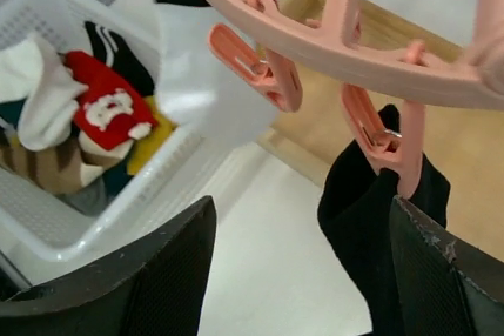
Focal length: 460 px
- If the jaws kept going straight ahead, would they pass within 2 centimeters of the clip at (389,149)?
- no
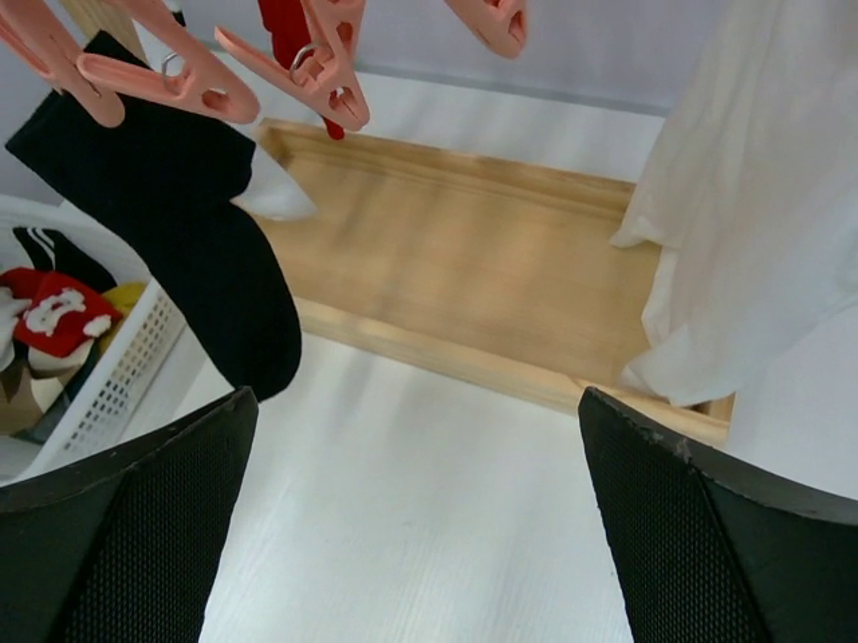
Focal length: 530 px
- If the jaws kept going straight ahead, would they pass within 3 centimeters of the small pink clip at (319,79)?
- no
